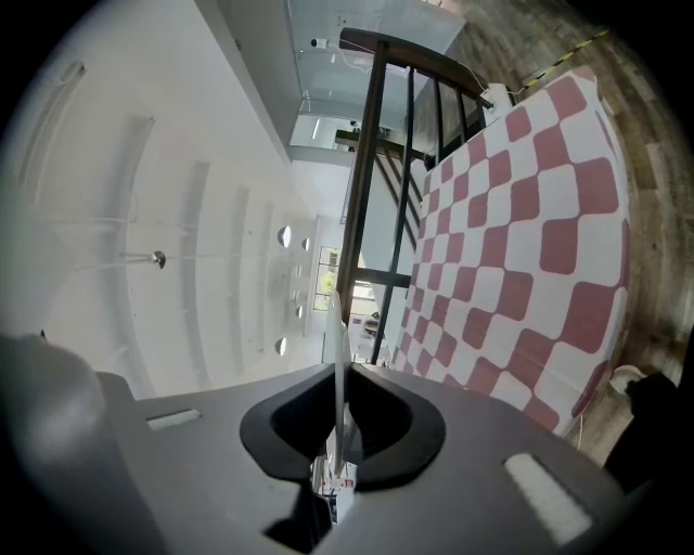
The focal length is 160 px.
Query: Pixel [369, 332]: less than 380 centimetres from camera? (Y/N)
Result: N.
